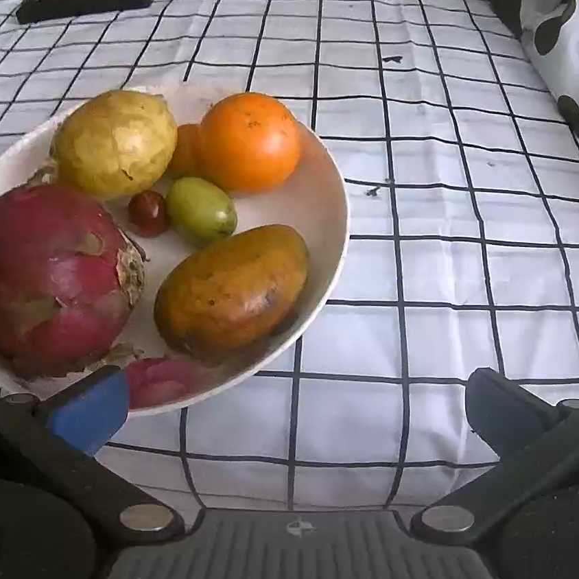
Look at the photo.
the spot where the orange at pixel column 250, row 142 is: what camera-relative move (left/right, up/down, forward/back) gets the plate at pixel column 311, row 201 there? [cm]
2.9 centimeters to the left, 2.6 centimeters up, 1.7 centimeters back
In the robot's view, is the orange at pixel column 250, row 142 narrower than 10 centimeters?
Yes
